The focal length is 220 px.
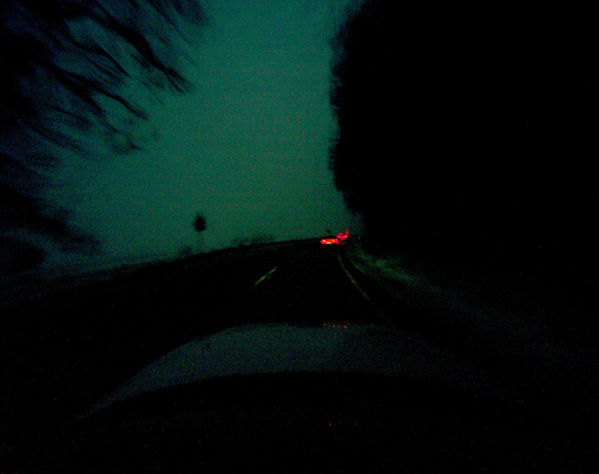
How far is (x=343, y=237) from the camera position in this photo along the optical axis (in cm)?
4214

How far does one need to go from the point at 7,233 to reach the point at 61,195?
309 inches

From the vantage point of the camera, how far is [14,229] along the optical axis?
10.8m

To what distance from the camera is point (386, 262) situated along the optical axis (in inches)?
505

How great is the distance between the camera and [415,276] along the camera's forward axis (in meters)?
8.48

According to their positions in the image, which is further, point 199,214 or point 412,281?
point 199,214

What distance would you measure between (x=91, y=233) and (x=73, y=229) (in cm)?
252

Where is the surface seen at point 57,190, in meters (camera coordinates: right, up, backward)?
(-8.05, 1.46, -7.32)

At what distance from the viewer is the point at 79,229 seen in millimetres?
9611

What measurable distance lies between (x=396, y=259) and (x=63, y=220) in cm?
1578

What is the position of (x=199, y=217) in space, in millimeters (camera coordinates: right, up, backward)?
(-6076, 1015, -13025)

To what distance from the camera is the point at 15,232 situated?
11.6 metres

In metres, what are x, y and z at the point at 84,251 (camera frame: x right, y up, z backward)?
(-11.75, -0.86, -11.98)

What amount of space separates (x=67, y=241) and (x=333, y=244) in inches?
962

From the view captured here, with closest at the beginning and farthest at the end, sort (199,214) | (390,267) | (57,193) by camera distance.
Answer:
(57,193)
(390,267)
(199,214)

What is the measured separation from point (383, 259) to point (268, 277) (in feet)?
27.2

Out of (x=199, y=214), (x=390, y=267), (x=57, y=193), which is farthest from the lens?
(x=199, y=214)

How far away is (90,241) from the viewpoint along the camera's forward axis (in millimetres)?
10825

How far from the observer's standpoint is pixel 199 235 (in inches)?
514

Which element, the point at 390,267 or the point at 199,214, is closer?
the point at 390,267

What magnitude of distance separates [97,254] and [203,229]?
510cm

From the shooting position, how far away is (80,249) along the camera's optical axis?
10.2 meters
